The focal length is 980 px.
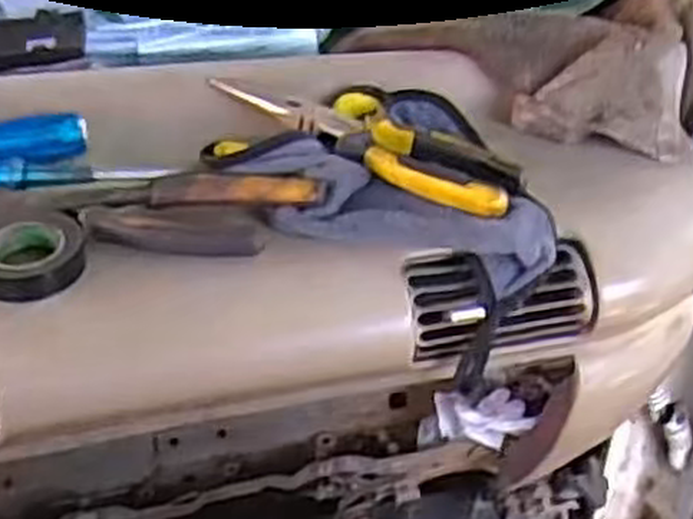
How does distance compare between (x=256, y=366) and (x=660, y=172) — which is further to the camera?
(x=660, y=172)

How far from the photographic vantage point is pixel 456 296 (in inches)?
20.69

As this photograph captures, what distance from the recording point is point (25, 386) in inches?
18.83

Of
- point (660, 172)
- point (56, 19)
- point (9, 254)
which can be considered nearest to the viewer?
point (9, 254)

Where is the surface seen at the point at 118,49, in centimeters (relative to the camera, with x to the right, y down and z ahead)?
(-15.4, -14.2, 65.9)

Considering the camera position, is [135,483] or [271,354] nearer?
[271,354]

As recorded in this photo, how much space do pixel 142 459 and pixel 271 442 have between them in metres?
0.089

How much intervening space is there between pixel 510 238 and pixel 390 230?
0.209ft

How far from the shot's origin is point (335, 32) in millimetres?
695

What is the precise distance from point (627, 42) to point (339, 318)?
0.252 m

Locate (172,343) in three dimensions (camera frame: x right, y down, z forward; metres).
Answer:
(-0.090, 0.043, 0.503)

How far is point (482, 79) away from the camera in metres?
0.613

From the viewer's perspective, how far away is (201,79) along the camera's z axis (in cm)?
59.4

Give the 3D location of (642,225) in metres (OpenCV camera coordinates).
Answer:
(0.171, -0.019, 0.565)

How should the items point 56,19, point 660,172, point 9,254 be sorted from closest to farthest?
point 9,254
point 660,172
point 56,19

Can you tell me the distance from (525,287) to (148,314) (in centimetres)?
20.0

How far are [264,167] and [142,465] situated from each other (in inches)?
9.78

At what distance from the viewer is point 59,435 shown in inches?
19.71

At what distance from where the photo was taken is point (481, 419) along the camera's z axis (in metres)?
0.661

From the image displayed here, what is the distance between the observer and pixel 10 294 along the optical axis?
50.0 cm

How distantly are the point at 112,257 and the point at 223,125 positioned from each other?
0.415ft

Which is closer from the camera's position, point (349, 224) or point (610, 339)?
point (349, 224)

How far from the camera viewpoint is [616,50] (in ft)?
1.946
